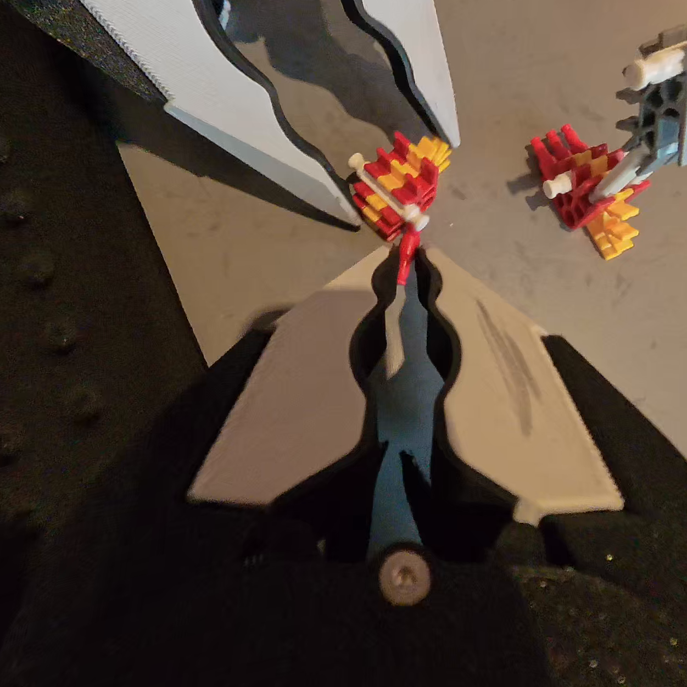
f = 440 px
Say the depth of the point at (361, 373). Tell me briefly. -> Looks like 95 mm.
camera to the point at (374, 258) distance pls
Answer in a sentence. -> The point at (374, 258) sits about 121 mm away.
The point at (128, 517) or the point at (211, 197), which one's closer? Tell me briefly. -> The point at (128, 517), by the look of it.
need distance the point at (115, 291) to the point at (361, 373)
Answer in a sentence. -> My estimate is 90 mm.
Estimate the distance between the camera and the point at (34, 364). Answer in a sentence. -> Its depth is about 142 mm.
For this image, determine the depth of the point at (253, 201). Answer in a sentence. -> It's 162 mm away.
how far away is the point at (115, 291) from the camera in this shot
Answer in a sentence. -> The point at (115, 291) sits about 144 mm away.
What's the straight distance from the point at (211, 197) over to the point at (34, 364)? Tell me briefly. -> Around 74 mm, point to point.
